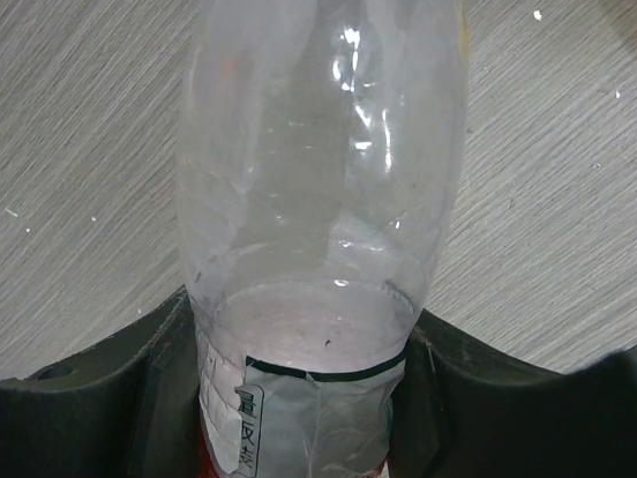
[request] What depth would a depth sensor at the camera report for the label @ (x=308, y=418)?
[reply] 8.6 cm.
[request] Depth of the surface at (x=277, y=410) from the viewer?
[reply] 8.6 cm.
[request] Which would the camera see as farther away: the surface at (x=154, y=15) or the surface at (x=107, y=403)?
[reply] The surface at (x=154, y=15).
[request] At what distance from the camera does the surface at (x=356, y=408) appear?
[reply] 9.0 cm.
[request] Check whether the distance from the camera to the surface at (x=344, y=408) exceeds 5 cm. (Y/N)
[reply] Y.
